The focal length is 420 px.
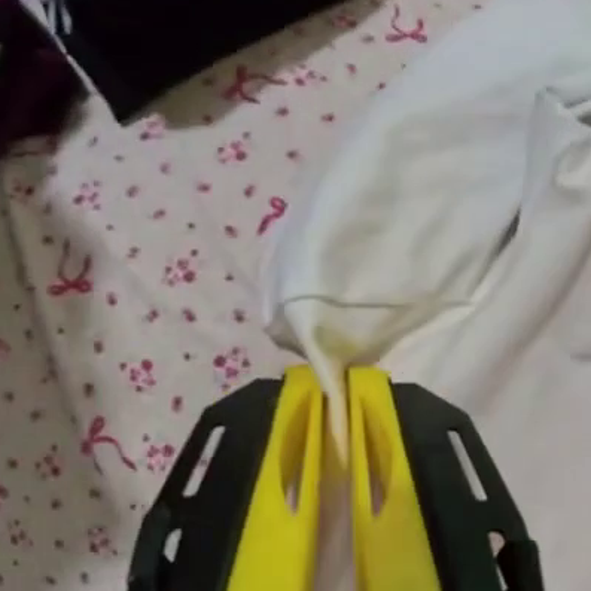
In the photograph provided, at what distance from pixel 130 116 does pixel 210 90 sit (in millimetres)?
47

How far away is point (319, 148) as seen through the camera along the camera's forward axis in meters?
0.211

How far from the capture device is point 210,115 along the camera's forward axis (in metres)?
0.219

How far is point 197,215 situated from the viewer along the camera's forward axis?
208mm

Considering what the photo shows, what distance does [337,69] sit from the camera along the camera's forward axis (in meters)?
0.220

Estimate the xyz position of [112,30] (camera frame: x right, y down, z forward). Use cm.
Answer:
(-9.7, -14.3, 19.2)

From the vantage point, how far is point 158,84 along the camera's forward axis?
0.218 m

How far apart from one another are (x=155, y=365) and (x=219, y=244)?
66 millimetres

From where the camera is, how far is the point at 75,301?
0.205m

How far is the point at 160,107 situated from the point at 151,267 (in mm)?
92

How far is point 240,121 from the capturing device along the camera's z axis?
0.711 feet

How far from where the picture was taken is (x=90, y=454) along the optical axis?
190mm

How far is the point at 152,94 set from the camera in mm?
221

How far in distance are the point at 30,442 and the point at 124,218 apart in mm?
129

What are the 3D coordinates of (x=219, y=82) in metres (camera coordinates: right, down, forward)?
(-0.043, -0.120, 0.222)

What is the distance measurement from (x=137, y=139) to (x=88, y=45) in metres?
0.068

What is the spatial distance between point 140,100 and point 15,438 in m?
0.197

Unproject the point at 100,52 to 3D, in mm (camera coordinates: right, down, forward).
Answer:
(-110, -139, 206)
